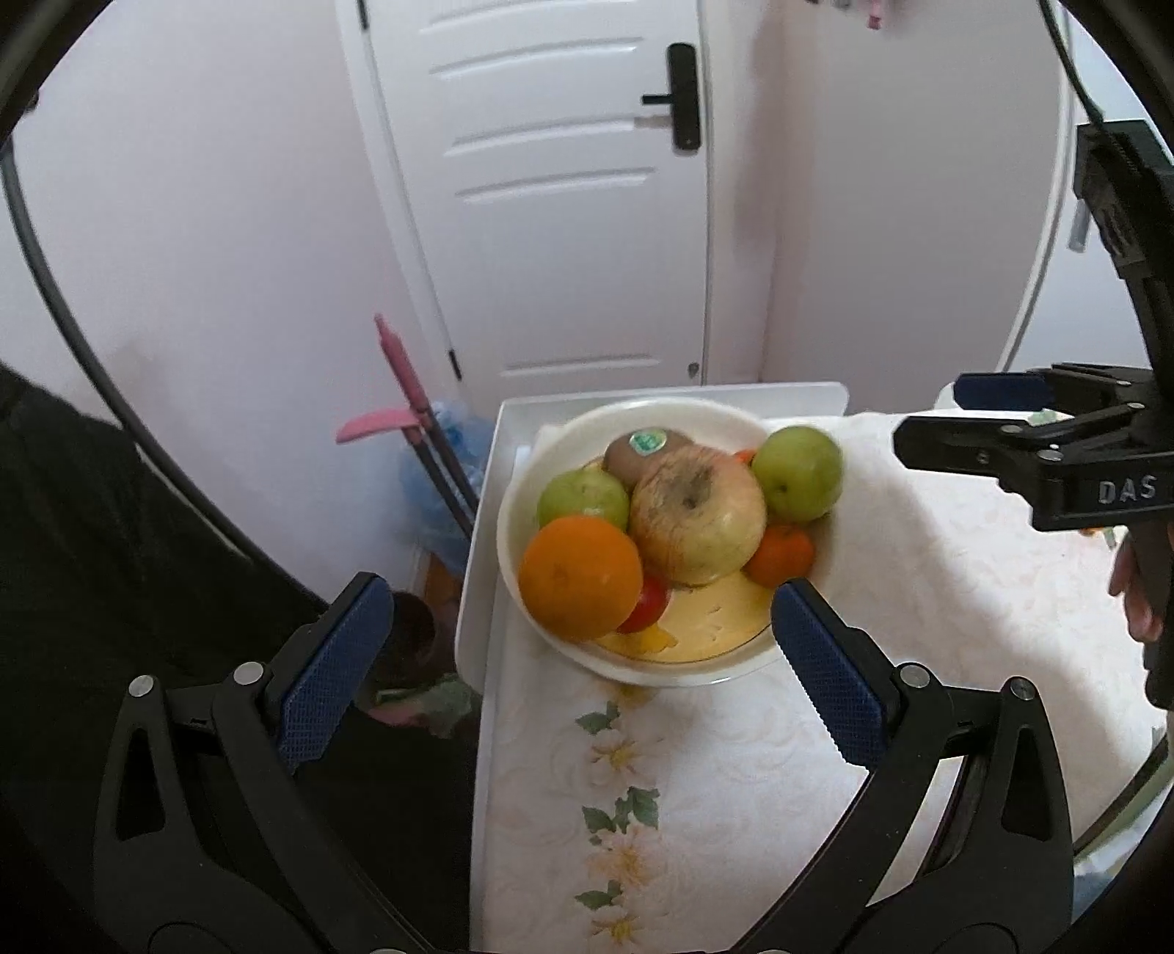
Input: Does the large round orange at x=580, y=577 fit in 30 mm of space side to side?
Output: No
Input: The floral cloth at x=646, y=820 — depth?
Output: 160 mm
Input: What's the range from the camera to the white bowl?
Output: 308 mm
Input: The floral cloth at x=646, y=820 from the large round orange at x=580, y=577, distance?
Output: 129 mm
